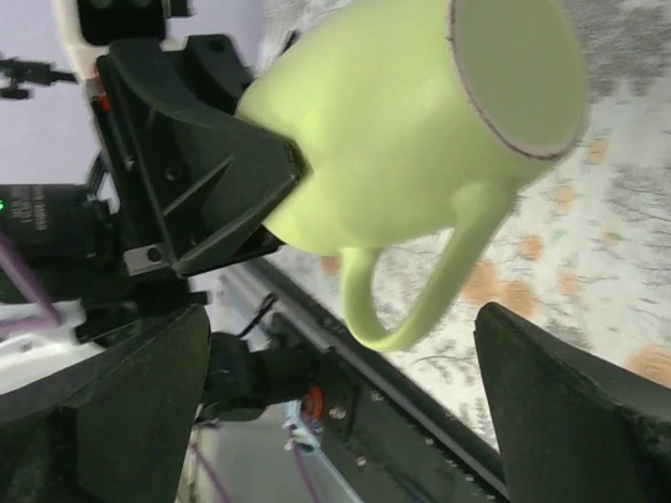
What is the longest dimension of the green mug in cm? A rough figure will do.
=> 11 cm
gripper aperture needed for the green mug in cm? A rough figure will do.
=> 8 cm
